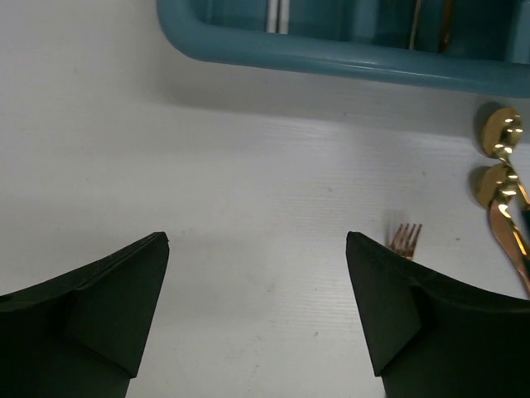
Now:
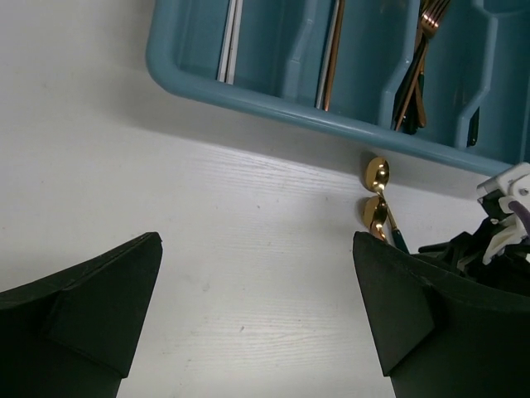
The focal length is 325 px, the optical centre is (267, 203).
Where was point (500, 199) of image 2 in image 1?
moved
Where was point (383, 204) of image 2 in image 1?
[511, 175]
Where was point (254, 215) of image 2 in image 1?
[325, 201]
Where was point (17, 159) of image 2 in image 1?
[61, 157]
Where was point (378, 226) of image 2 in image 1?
[501, 206]
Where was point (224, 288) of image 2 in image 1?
[292, 289]
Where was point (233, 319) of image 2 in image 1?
[305, 323]
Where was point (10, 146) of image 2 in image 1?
[52, 144]
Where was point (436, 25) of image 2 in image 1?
out of view
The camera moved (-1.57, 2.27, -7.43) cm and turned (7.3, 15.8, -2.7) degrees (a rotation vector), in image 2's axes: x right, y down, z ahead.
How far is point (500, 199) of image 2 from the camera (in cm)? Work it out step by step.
Same point in image 1: it moved, so can't triangulate
Depth ≈ 25.4 cm
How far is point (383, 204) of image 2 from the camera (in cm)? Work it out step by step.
Same point in image 1: (511, 175)
Lens distortion: small
With the camera's turn undone = (511, 175) rotated by (-7.3, -15.8, 2.7) degrees = (392, 226)
Disparity in y = 226 - 204 = 22 px
Pixels from centre = 226 - 203 = 23 px
Depth = (focal length · move down - pixels from centre · move ahead) / disparity = (325 · 2.27 - 23 · (-7.43)) / 22 = (737.75 - (-170.89)) / 22 = 908.64 / 22 = 41.3 cm
